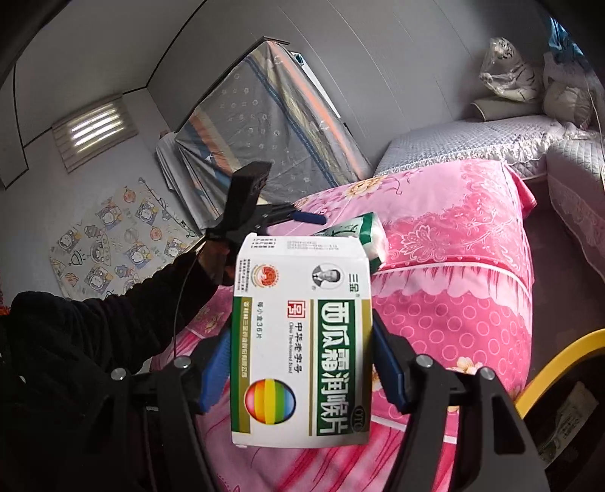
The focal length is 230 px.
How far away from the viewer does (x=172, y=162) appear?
2.299 metres

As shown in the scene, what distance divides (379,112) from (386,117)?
76 millimetres

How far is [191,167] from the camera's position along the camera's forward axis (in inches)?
85.97

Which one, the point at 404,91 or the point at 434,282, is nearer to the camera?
the point at 434,282

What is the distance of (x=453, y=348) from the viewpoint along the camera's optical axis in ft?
0.525

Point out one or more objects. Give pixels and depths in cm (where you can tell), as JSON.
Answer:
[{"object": "tissue pack", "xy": [365, 233], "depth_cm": 30.9}, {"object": "patterned cloth", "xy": [265, 125], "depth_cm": 157.6}, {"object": "white-and-green medicine box", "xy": [303, 341], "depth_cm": 9.7}, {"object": "bin", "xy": [560, 363]}]

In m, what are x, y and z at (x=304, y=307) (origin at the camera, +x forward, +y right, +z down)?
(0.102, 0.001, 0.023)

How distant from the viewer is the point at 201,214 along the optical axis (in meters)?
2.605

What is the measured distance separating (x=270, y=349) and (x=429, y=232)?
295 mm

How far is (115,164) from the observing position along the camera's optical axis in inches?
76.22

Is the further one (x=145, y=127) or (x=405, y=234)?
(x=145, y=127)

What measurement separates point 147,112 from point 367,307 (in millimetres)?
3731

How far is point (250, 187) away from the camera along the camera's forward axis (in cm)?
26.8

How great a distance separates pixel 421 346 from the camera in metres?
0.180

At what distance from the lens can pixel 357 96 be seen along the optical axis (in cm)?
158.7

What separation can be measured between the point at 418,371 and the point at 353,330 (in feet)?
0.123

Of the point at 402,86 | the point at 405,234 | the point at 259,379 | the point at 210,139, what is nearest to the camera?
the point at 259,379

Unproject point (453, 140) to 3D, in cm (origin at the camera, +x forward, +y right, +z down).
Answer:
(96.3, 82.9, -63.8)
